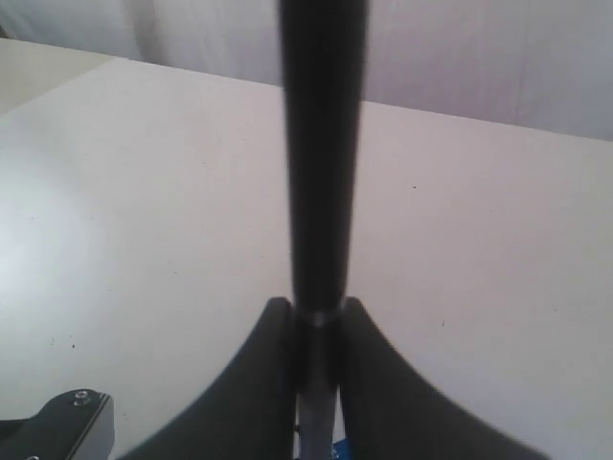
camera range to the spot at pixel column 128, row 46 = 122 cm
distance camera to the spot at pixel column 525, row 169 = 46 cm
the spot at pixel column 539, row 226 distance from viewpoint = 40 cm
